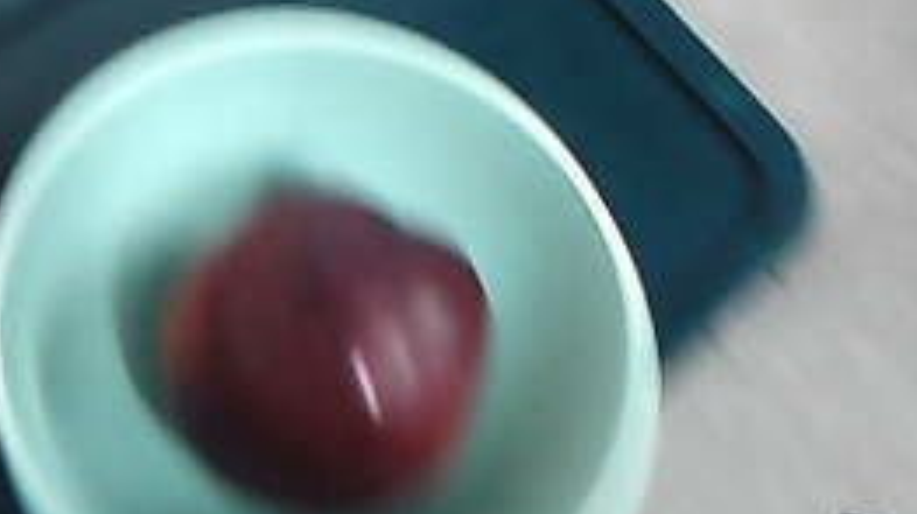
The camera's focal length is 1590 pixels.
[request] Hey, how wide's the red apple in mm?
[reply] The breadth of the red apple is about 58 millimeters.
